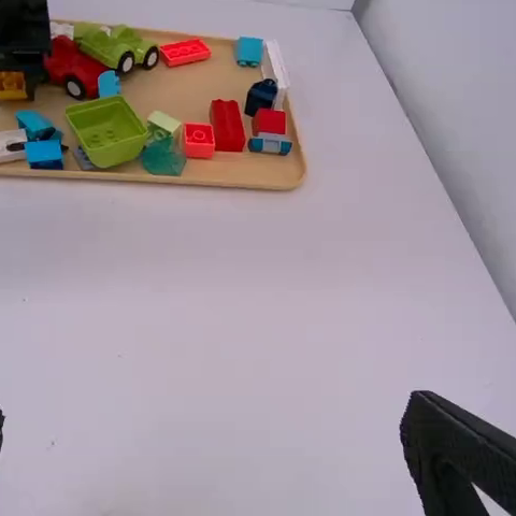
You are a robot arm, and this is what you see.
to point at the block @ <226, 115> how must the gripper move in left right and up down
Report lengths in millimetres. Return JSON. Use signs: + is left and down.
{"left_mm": -24, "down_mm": -15}
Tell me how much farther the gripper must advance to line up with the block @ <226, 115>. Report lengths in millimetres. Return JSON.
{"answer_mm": 435}
